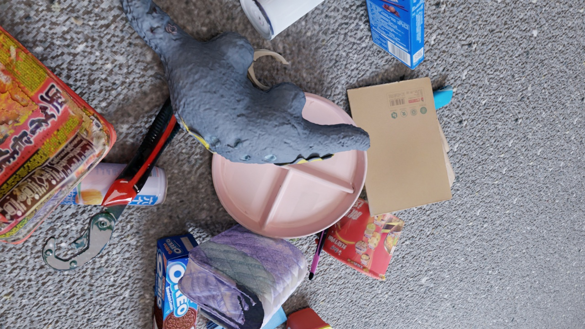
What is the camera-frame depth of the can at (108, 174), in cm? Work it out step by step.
Opposite edges: (64, 198), (165, 198)
True span across the line of sight ≈ 12.8 cm
Span in the image = 165 - 64 = 101 px
Focal length ≈ 420 px
Distance from the camera = focal length · true span / span in the image = 420 · 12.8 / 101 = 53.2 cm
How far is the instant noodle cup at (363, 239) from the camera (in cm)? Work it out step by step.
Opposite edges: (329, 228), (390, 259)
True span across the line of sight ≈ 12.1 cm
Span in the image = √((390 - 329)² + (259 - 228)²) = 68 px
Distance from the camera = focal length · true span / span in the image = 420 · 12.1 / 68 = 74.7 cm
